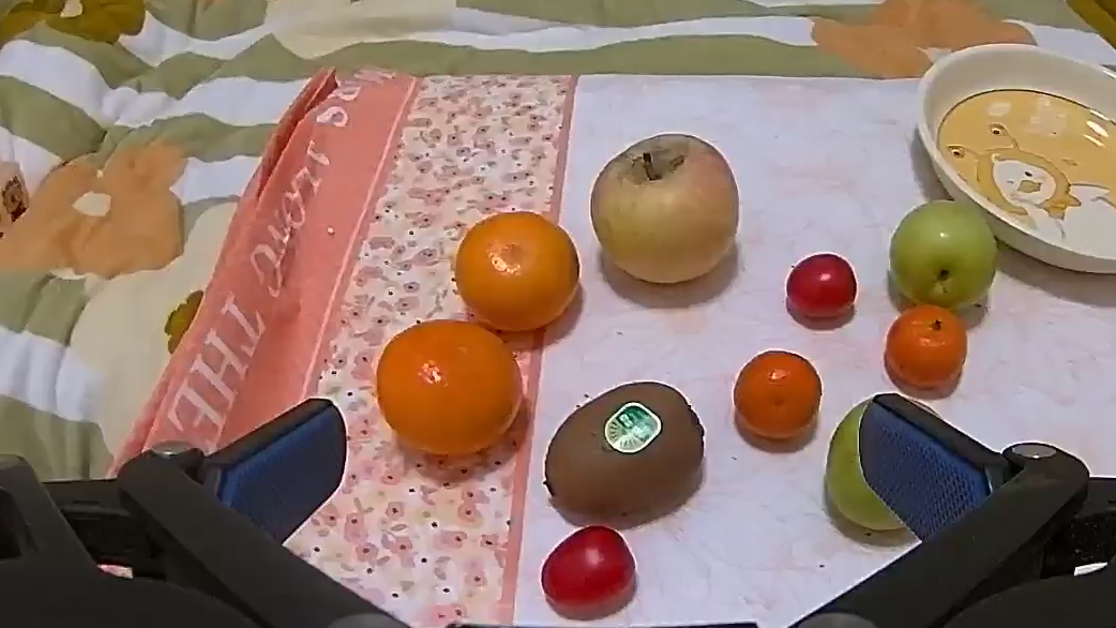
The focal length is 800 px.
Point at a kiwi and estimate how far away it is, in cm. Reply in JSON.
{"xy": [629, 453], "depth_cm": 29.7}
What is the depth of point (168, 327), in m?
0.628
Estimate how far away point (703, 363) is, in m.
0.367
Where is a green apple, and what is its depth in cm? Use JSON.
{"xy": [945, 245], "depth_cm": 35.2}
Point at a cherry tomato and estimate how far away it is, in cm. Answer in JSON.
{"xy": [819, 289], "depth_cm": 36.8}
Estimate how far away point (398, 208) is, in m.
0.453
